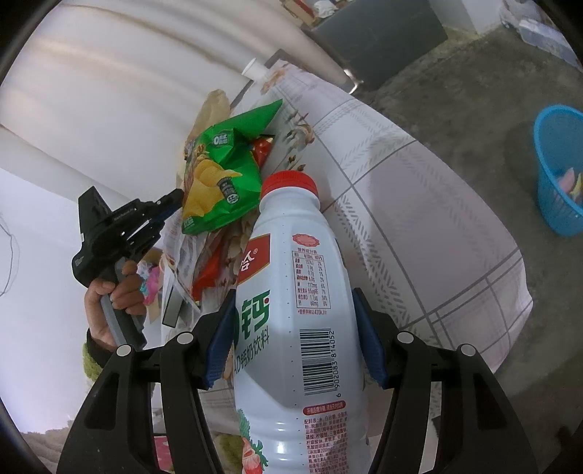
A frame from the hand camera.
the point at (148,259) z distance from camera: 1296 millimeters
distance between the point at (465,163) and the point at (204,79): 1105 millimeters
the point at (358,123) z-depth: 171 millimeters
